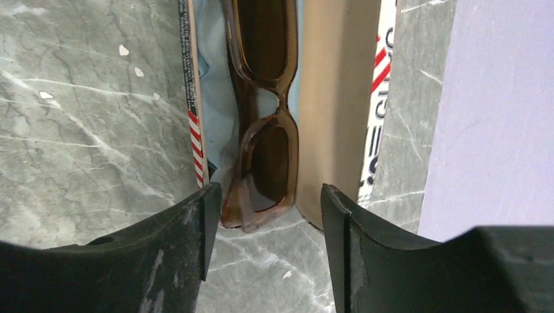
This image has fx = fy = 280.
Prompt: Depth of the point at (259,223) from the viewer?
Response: approx. 6.7 inches

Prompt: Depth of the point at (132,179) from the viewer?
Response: approx. 5.6 inches

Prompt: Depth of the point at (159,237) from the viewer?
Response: approx. 3.1 inches

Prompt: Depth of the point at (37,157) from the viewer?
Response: approx. 4.6 inches

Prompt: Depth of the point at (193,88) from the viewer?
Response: approx. 5.1 inches

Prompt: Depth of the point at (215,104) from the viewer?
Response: approx. 5.5 inches

